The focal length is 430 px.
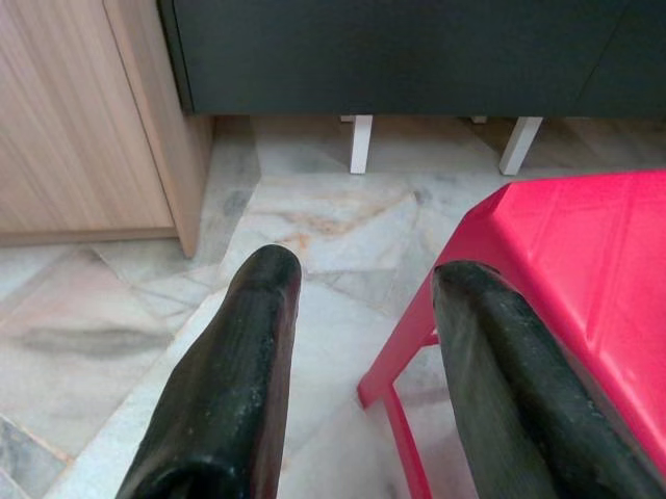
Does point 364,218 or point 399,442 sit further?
point 364,218

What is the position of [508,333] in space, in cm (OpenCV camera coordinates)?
(2.9, 1.4, 6.9)

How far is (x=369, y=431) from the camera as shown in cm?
65.3

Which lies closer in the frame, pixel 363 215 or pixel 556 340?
pixel 556 340

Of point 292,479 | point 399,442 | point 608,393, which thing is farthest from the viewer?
point 292,479

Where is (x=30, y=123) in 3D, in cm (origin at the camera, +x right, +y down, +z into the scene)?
(-42.8, -18.0, 59.9)

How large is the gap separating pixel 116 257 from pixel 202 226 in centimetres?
17.9

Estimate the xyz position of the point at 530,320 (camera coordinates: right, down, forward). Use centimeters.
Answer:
(3.3, 1.2, 7.1)

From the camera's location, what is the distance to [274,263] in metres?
0.091

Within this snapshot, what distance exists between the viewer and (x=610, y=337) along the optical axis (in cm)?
25.5

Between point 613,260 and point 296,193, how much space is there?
774mm

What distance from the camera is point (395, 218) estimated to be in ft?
3.188

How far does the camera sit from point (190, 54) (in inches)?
28.18

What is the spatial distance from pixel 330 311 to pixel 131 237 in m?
0.408

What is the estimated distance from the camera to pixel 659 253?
1.009ft

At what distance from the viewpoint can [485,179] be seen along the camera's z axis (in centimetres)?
108.6

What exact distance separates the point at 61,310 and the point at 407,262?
660 millimetres

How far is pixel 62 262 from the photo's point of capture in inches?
32.55

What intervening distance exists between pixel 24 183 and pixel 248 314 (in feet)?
2.557

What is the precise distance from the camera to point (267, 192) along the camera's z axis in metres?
1.002

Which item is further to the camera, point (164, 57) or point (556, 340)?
point (164, 57)

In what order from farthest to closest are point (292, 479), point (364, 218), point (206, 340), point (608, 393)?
point (364, 218), point (292, 479), point (608, 393), point (206, 340)

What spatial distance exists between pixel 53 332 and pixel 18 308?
9.2 centimetres
